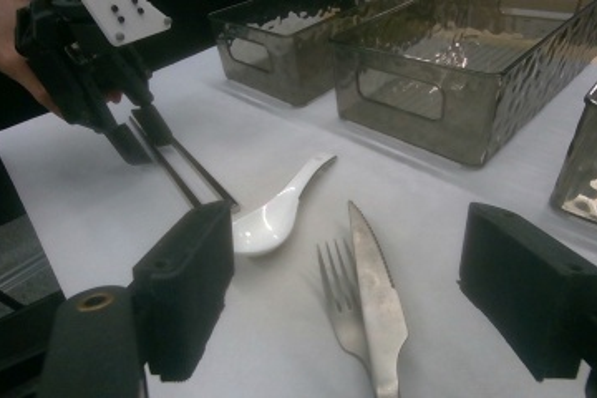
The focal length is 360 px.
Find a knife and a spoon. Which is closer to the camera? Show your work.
Knife: at (383, 319), depth: about 17.9 cm
Spoon: at (262, 228), depth: about 25.1 cm
Depths: 17.9 < 25.1
Closer: knife
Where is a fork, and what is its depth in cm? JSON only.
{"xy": [340, 286], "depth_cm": 21.6}
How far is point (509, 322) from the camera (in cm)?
8.6
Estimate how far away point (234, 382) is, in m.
0.182
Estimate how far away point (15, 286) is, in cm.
116.6
